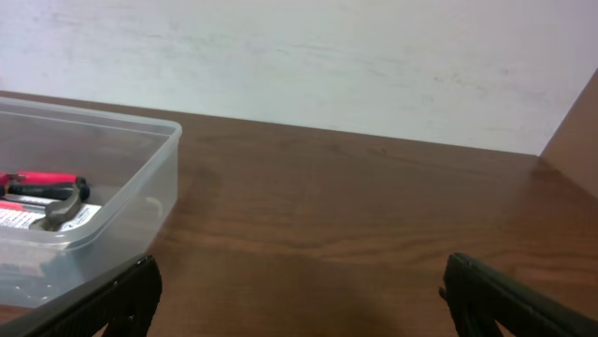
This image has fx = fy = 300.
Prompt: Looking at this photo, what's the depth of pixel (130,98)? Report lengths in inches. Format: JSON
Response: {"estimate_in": 23.7}

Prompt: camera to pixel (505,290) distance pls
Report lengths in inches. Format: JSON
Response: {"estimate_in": 2.7}

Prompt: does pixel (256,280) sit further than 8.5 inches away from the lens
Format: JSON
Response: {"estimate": true}

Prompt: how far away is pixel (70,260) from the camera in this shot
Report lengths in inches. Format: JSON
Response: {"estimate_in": 8.2}

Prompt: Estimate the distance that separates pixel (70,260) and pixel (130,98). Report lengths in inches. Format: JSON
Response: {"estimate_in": 18.7}

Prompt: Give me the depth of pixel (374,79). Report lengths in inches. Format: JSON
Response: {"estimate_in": 22.6}

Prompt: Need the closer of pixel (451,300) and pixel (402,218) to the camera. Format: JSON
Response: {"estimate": "pixel (451,300)"}

